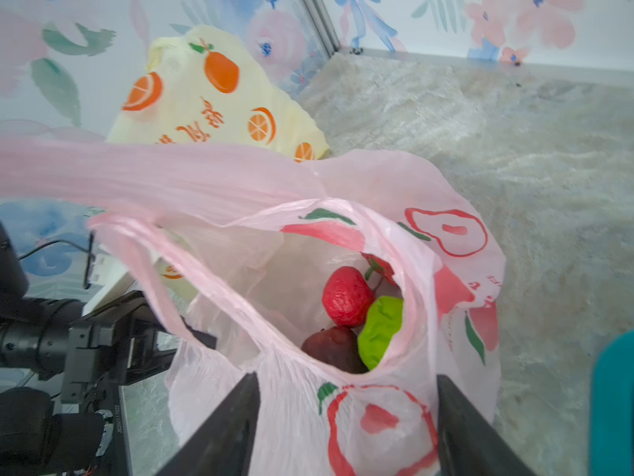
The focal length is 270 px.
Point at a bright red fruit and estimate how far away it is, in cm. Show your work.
Pixel: (347, 294)
Edge pixels: (326, 311), (367, 285)
Apparent size = √((367 - 326)² + (311 - 285)²) = 49 px
True size ≈ 4.8 cm
Depth = focal length · true size / apparent size = 270 · 4.8 / 49 = 26.4 cm
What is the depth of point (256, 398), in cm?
9.2
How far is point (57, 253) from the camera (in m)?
0.515
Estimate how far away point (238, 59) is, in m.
0.327
